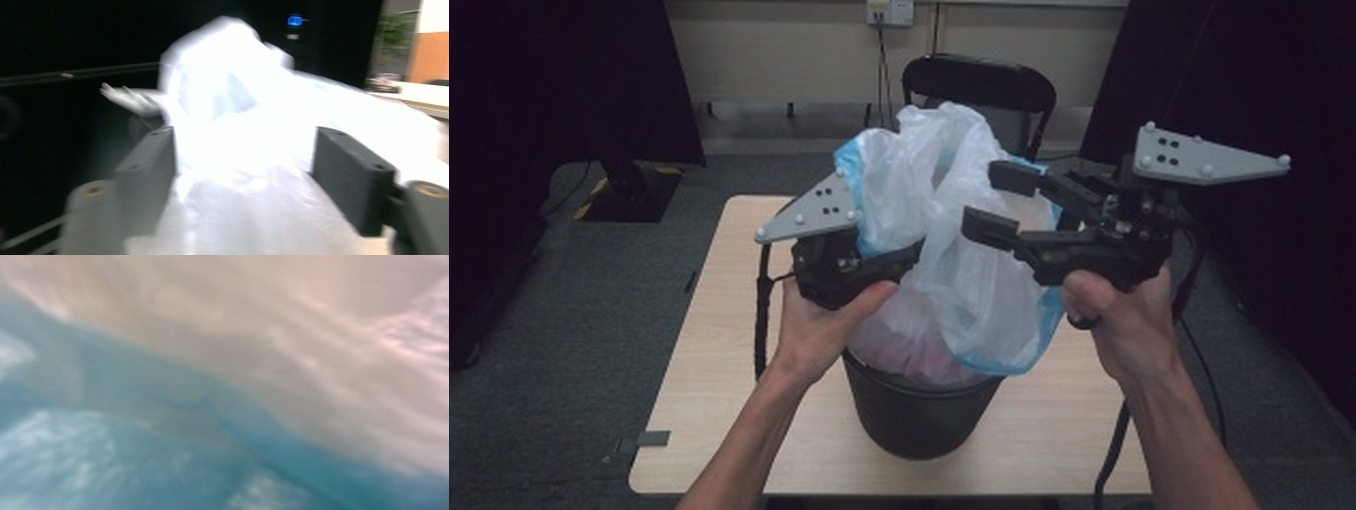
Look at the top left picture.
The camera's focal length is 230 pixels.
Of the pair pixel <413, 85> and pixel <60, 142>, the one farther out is pixel <413, 85>.
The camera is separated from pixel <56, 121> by 1010 millimetres.
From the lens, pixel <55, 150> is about 1022 millimetres away.
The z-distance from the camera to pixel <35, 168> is 1014 millimetres.
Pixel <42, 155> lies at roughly 1016 millimetres from the camera.
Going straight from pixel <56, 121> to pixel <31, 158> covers 198 millimetres.
